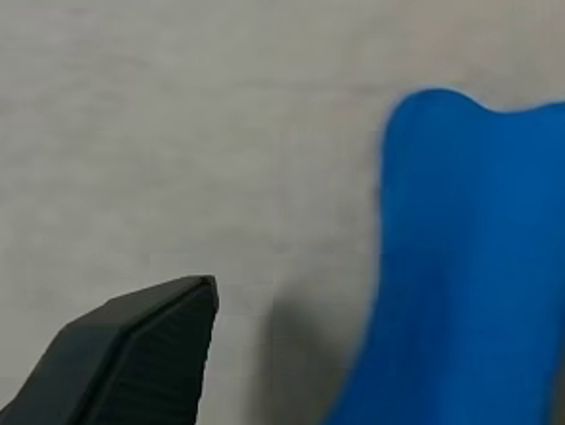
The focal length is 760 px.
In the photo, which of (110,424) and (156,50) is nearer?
(110,424)

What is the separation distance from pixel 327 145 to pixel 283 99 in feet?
0.044

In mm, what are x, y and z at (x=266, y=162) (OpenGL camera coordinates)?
(-2, 9, -134)

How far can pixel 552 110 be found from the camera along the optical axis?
0.114 metres

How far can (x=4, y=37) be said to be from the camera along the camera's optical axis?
158mm

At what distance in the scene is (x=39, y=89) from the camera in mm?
151

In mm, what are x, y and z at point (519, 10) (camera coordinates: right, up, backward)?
(45, 38, -139)

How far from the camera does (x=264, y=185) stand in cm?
13.2

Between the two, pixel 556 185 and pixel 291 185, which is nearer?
pixel 556 185

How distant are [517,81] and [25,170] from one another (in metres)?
0.090

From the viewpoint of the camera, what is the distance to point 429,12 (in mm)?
143

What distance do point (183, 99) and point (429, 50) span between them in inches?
1.83

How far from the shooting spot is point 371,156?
130 millimetres

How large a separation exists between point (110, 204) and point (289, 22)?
0.048 metres

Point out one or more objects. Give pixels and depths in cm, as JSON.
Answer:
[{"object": "blue eraser", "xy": [456, 356], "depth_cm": 9.9}]

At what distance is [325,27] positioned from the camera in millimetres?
145

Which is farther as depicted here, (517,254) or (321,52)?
(321,52)

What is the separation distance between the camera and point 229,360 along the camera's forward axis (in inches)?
4.72
